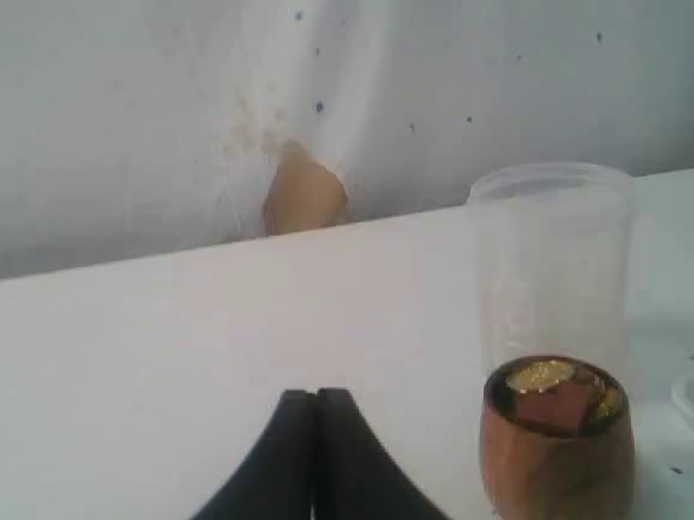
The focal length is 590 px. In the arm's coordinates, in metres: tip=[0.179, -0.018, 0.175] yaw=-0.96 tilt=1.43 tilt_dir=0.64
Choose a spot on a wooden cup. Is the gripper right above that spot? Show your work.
Wooden cup: pixel (557, 455)
Spot straight below the gripper: below the image
Gap right in the image ≈ 0.097 m
Gap up in the image ≈ 0.115 m
Image right, in the arm's axes = (cos(yaw), sin(yaw)) = (cos(-0.96), sin(-0.96)) = (0.574, -0.819)
Image up, in the arm's axes = (-sin(yaw), cos(yaw)) = (0.819, 0.574)
Move = gap right * image right + gap up * image up = 0.097 * (0.574, -0.819) + 0.115 * (0.819, 0.574) = (0.150, -0.013) m
Target = tip + move = (0.179, -0.018) + (0.150, -0.013) = (0.329, -0.031) m
Length of the move = sqrt(0.150^2 + (-0.013)^2) = 0.151 m
Lined up (within 0.02 m)? 0.151 >= 0.02, so no
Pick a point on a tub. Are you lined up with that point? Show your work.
Tub: pixel (553, 261)
Spot straight below the gripper: below the image
Gap right in the image ≈ 0.128 m
Gap up in the image ≈ 0.217 m
Image right, in the arm's axes = (cos(yaw), sin(yaw)) = (cos(-0.96), sin(-0.96)) = (0.574, -0.819)
Image up, in the arm's axes = (-sin(yaw), cos(yaw)) = (0.819, 0.574)
Move = gap right * image right + gap up * image up = 0.128 * (0.574, -0.819) + 0.217 * (0.819, 0.574) = (0.251, 0.020) m
Target = tip + move = (0.179, -0.018) + (0.251, 0.020) = (0.430, 0.002) m
Length of the move = sqrt(0.251^2 + 0.020^2) = 0.252 m
Lined up (within 0.02 m)? 0.252 >= 0.02, so no
